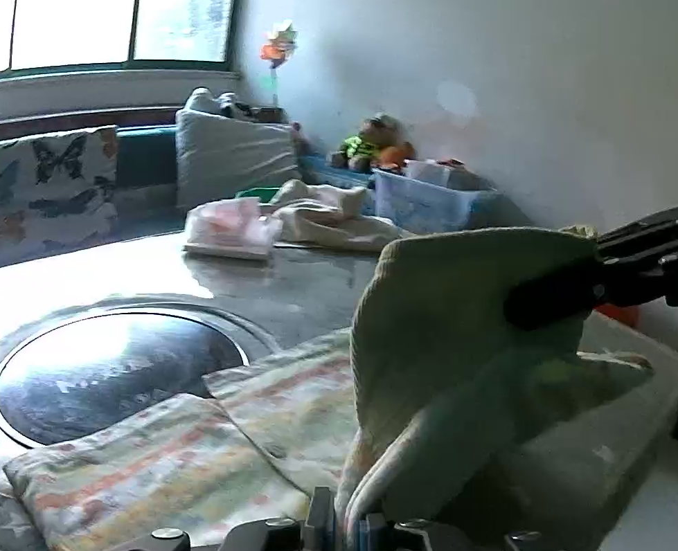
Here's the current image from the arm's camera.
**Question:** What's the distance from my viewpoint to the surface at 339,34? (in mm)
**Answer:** 2433 millimeters.

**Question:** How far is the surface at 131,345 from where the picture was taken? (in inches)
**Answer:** 17.8 inches.

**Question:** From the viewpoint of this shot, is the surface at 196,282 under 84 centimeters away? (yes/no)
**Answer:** Yes.

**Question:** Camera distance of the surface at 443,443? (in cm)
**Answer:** 15.0 centimeters.

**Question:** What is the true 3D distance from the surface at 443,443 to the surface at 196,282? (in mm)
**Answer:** 500 millimeters.

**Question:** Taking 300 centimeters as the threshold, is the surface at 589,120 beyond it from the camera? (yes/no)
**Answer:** No.

